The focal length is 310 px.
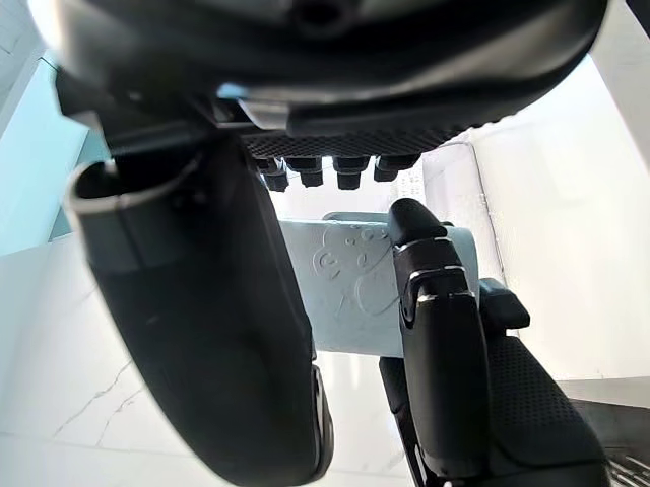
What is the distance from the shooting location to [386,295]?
0.477ft

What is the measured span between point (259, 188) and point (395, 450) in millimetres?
757

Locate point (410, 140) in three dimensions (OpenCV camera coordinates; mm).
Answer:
(19, -26, 73)

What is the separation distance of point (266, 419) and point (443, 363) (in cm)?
6.2

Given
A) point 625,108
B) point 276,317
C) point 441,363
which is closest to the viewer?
point 276,317

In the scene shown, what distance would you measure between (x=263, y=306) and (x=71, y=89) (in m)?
0.048

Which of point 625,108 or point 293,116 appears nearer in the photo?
point 293,116

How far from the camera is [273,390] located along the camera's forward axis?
2.59 inches

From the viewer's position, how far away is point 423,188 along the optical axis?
0.828 metres

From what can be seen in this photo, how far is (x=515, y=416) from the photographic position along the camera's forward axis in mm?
127

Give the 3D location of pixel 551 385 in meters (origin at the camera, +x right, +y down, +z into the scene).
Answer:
(0.100, 0.062, 0.138)

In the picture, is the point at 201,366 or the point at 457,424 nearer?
the point at 201,366

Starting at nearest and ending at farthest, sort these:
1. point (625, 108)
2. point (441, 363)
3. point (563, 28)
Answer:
point (563, 28)
point (441, 363)
point (625, 108)

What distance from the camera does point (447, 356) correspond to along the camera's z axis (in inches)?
4.00

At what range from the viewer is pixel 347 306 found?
0.489 feet

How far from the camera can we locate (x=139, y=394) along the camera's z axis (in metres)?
0.853

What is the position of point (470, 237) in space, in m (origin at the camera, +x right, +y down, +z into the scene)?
(0.063, -0.005, 0.138)

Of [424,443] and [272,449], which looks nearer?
[272,449]

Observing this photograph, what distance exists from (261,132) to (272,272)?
0.030m

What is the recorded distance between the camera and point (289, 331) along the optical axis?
0.068m

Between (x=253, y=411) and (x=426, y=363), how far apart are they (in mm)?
62

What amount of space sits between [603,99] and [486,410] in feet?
0.800

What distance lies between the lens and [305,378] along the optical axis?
0.074 meters
